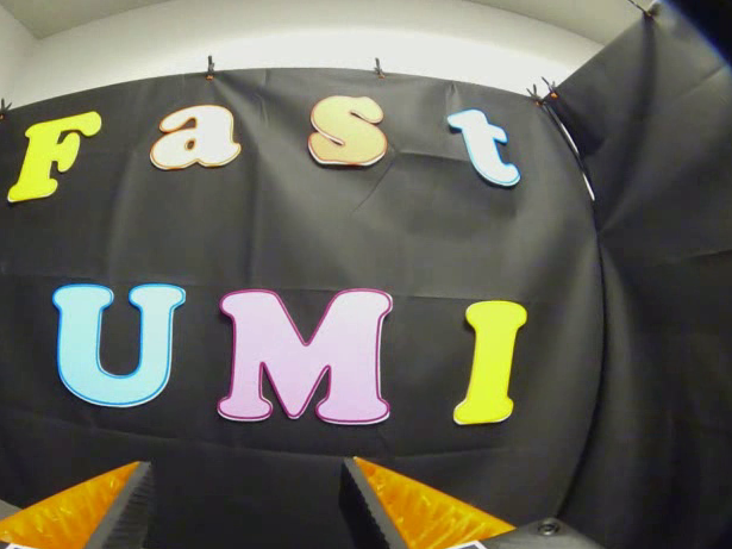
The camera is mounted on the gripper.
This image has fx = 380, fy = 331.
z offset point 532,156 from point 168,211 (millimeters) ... 184
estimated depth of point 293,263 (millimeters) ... 789
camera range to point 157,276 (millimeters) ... 741
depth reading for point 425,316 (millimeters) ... 796
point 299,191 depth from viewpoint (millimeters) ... 834
